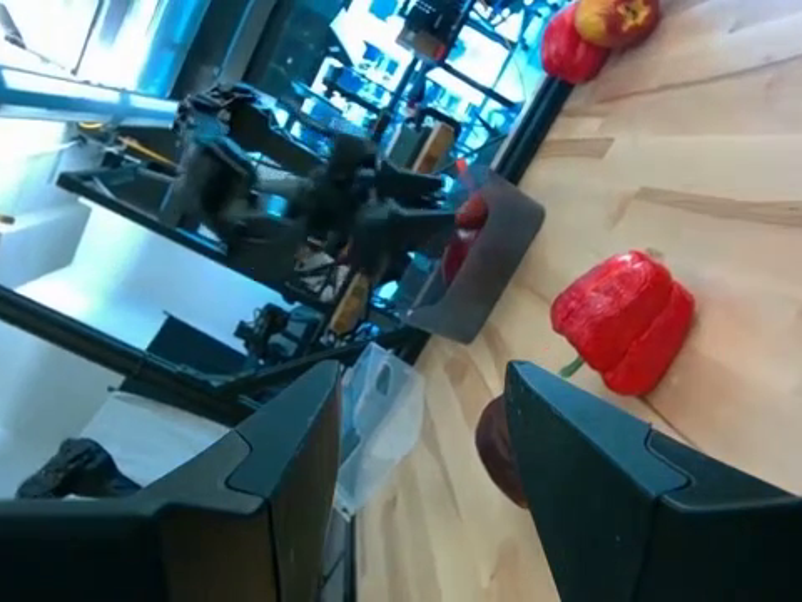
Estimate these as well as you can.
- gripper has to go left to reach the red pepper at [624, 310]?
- Nope
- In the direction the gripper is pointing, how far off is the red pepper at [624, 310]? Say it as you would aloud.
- Eight inches
